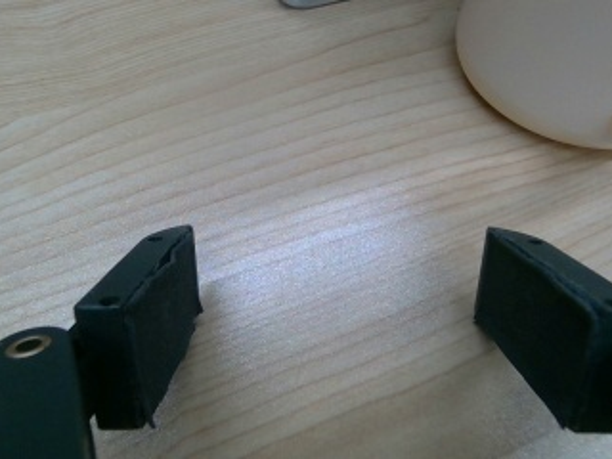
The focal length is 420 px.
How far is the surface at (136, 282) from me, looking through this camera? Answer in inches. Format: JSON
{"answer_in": 2.6}

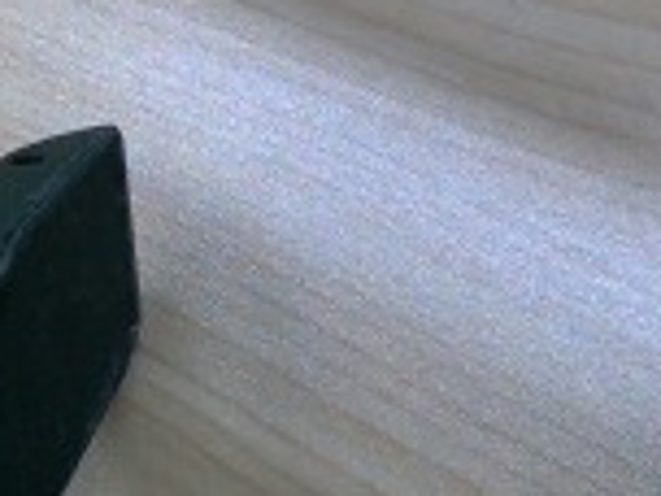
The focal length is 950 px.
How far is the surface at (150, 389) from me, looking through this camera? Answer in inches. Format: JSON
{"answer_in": 4.1}

